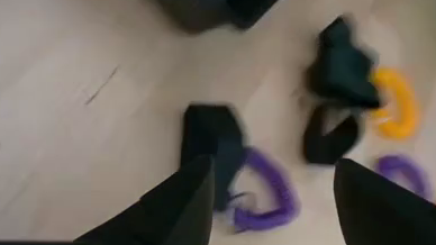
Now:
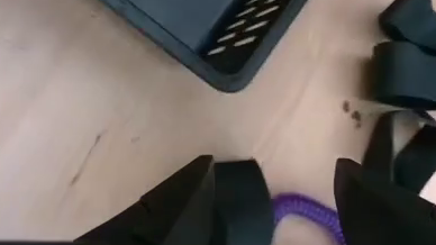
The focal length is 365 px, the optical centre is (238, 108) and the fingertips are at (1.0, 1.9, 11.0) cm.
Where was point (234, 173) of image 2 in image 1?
[214, 113]
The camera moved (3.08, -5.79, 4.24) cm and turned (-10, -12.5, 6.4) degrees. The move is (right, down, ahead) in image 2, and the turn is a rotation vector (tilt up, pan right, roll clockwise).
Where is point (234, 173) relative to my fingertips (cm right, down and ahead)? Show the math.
Match in image 1: (214, 113)
Lens distortion: small
Corrected for the turn = (214, 113) rotated by (10, 12.5, -6.4) degrees = (291, 47)
Parallax in y = 47 − 173 = -126 px
Pixels from centre = 47 − 108 = -61 px
Depth = (focal length × move down − pixels from centre × move ahead) / parallax = (365 × (-5.79) − (-61) × 4.24) / (-126) = (-2113.35 − (-258.64)) / (-126) = -1854.71 / (-126) = 14.7 cm
Right of the camera = (x − centre x) × depth / focal length = (234 − 238) × 14.7 / 365 = -0.2 cm
Down from the camera = (y − centre y) × depth / focal length = (173 − 108) × 14.7 / 365 = 2.6 cm
From the fingertips = (right, down, depth) − fingertips = (-0.2, 2.6, 14.7) − (1.0, 1.9, 11.0) = (-1.2, 0.7, 3.7) cm
Between the fingers? no
